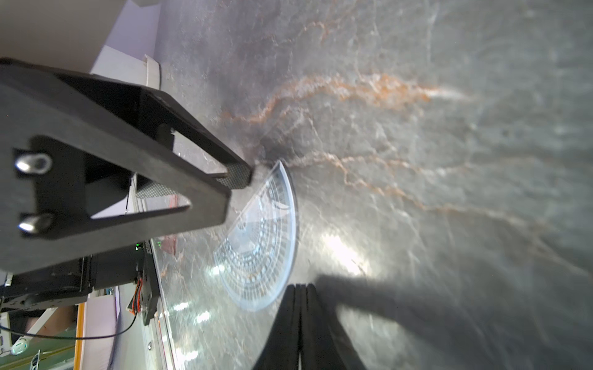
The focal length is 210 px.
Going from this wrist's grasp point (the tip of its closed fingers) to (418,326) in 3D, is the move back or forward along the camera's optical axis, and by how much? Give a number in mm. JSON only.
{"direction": "back", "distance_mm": 27}

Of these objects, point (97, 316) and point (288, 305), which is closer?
point (288, 305)

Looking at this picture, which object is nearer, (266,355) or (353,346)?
(266,355)

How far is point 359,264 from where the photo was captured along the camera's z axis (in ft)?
0.275

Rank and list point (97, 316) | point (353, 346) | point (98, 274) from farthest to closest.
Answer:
point (97, 316) > point (98, 274) > point (353, 346)

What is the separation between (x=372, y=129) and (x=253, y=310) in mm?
123

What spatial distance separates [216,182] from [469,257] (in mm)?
96

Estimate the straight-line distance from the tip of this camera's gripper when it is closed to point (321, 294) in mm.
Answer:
11

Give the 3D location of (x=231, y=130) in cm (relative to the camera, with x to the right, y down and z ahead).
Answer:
(-5.3, -3.7, 16.9)

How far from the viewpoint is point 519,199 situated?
0.054 meters

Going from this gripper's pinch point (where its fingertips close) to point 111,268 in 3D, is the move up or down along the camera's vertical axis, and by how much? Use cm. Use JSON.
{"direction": "down", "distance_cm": 7.9}

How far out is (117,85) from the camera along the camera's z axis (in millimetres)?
116

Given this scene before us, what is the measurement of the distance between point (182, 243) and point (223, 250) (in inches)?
3.96

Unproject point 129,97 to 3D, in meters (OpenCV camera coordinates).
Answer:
(-0.100, -0.046, 0.124)

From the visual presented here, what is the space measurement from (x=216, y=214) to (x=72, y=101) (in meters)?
0.060

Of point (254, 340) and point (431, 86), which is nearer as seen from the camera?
point (431, 86)

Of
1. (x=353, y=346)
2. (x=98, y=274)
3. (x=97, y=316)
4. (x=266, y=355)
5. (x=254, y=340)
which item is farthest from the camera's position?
(x=97, y=316)

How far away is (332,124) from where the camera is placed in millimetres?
97

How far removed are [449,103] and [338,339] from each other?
9.4cm

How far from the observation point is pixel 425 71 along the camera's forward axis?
0.233 feet

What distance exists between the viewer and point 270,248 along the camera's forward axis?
0.407ft

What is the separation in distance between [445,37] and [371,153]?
0.136ft

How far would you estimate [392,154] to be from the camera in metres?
0.077

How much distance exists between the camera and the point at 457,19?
65mm

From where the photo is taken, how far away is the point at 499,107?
0.058 meters

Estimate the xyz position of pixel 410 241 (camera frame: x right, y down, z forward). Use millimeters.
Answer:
(39, 20, 71)

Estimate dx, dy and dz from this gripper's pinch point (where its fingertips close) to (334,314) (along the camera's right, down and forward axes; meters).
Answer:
(0.015, 0.004, -0.005)
